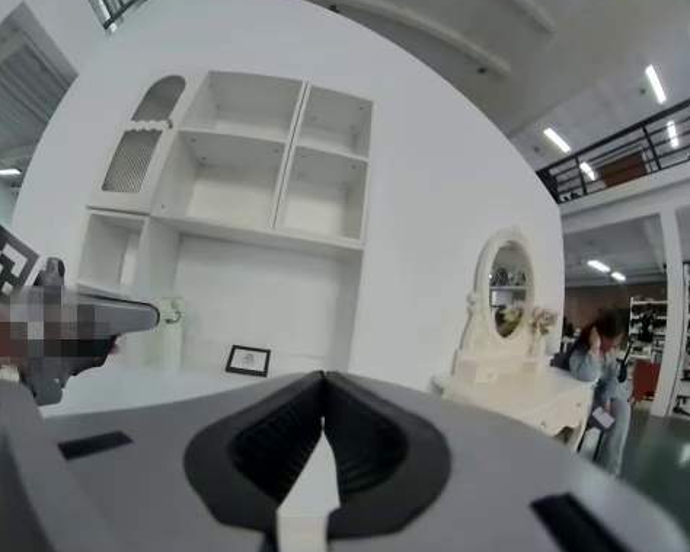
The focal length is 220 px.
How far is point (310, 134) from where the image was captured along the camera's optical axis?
0.905m

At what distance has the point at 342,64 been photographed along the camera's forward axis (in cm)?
97.0

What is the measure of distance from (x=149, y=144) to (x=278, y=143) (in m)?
0.462

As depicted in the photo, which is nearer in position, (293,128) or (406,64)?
(293,128)

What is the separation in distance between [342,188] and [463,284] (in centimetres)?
80.2

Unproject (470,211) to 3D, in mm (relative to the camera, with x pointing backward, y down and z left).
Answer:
(-1152, -362, -735)

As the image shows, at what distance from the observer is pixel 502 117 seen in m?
3.625

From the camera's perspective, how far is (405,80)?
1096 mm

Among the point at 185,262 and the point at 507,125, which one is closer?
the point at 185,262

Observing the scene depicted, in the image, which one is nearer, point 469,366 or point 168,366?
point 168,366

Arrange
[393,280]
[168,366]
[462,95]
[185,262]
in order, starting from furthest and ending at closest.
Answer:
[462,95], [393,280], [185,262], [168,366]

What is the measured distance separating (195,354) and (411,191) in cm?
122.0

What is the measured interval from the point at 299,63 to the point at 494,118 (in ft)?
17.160

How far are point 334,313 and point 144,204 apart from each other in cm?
79.2

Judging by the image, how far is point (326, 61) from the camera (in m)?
0.941

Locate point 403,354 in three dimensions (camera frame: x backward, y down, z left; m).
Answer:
(-0.990, 0.369, -0.278)

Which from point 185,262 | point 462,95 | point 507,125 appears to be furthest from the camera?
point 507,125

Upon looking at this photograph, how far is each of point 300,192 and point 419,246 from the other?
2.005 feet

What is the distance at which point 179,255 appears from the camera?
735mm

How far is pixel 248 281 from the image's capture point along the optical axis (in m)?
0.813

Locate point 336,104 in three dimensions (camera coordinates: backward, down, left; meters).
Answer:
(-0.758, -0.713, 0.023)

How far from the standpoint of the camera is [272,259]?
843mm

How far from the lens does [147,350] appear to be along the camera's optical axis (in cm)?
57.6
